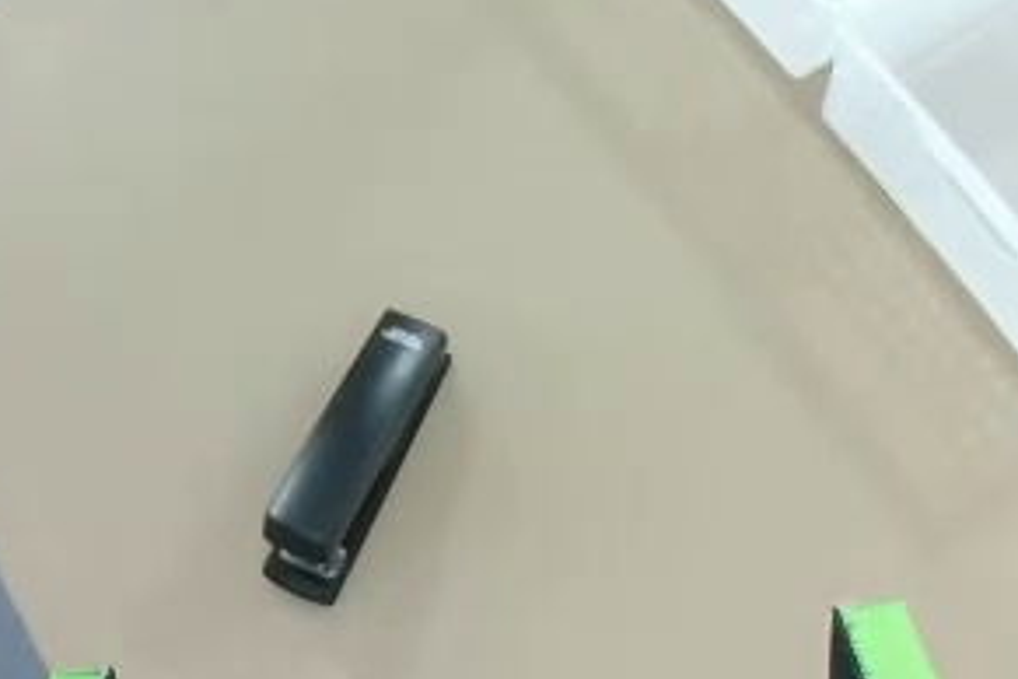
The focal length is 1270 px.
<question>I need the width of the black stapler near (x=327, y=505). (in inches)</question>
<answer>1.4 inches wide.</answer>
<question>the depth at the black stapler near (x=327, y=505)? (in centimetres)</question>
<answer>Depth: 47.1 centimetres.</answer>
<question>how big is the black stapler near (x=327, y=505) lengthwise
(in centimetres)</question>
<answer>Best guess, 11.9 centimetres.</answer>
